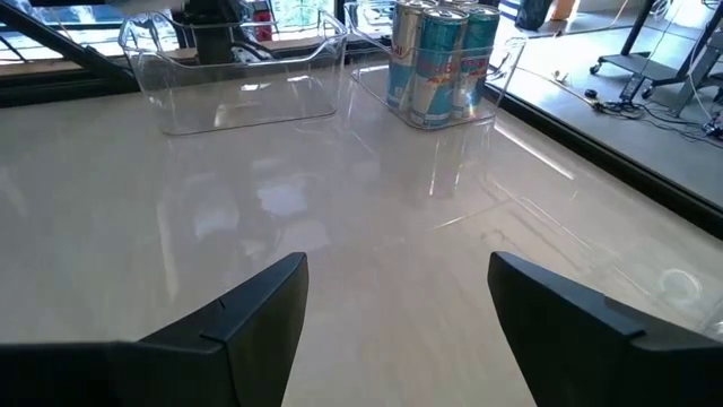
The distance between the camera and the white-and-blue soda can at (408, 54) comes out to 46.4 cm.
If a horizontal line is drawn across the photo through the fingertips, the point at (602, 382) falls below it.
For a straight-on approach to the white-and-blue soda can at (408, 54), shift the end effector 4.0 cm right and 7.0 cm up.
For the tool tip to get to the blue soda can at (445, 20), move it 7.5 cm right, 10.4 cm up and 35.6 cm forward.
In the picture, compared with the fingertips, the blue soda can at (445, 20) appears higher.
